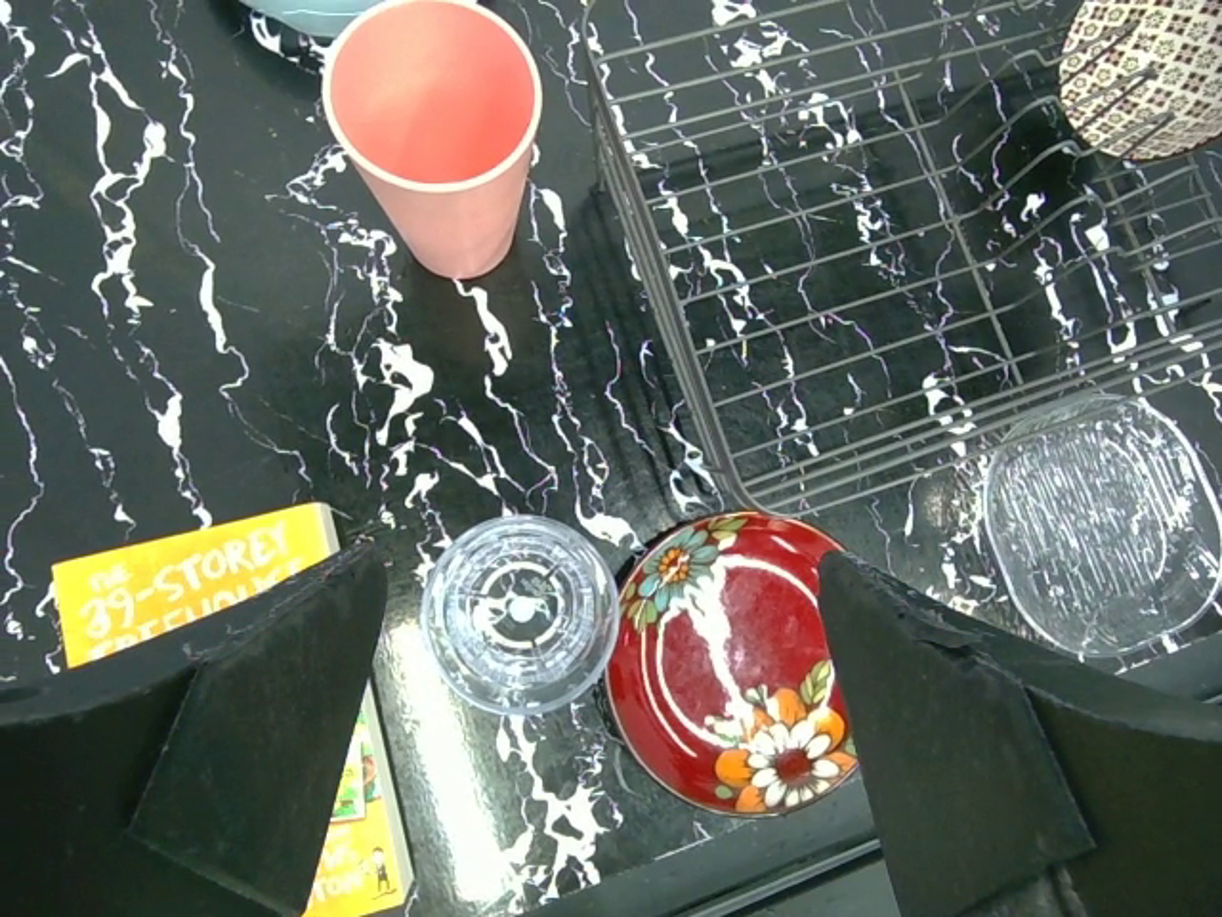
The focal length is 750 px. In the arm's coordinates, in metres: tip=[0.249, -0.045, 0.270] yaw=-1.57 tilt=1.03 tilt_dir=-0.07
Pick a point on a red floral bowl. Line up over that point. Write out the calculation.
Red floral bowl: pixel (728, 705)
Where the gripper would land: (555, 578)
Offset right in the image ≈ 0.095 m
Offset up in the image ≈ -0.067 m
Image right, in the arm's axes = (cos(yaw), sin(yaw)) = (cos(-1.57), sin(-1.57)) = (0.001, -1.000)
Image up, in the arm's axes = (-sin(yaw), cos(yaw)) = (1.000, 0.001)
Move = offset right × image right + offset up × image up = 0.095 × (0.001, -1.000) + (-0.067) × (1.000, 0.001) = (-0.067, -0.095) m
Target = tip + move = (0.249, -0.045) + (-0.067, -0.095) = (0.182, -0.140) m
Length of the move = √((-0.067)² + (-0.095)²) = 0.116 m
Already lined up (within 0.02 m)? 0.116 ≥ 0.02, so no
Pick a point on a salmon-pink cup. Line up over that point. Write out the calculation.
Salmon-pink cup: pixel (430, 85)
Where the gripper would land: (555, 578)
Offset right in the image ≈ -0.066 m
Offset up in the image ≈ 0.224 m
Image right, in the arm's axes = (cos(yaw), sin(yaw)) = (cos(-1.57), sin(-1.57)) = (0.001, -1.000)
Image up, in the arm's axes = (-sin(yaw), cos(yaw)) = (1.000, 0.001)
Move = offset right × image right + offset up × image up = -0.066 × (0.001, -1.000) + 0.224 × (1.000, 0.001) = (0.224, 0.066) m
Target = tip + move = (0.249, -0.045) + (0.224, 0.066) = (0.473, 0.021) m
Length of the move = √(0.224² + 0.066²) = 0.234 m
Already lined up (within 0.02 m)? 0.234 ≥ 0.02, so no
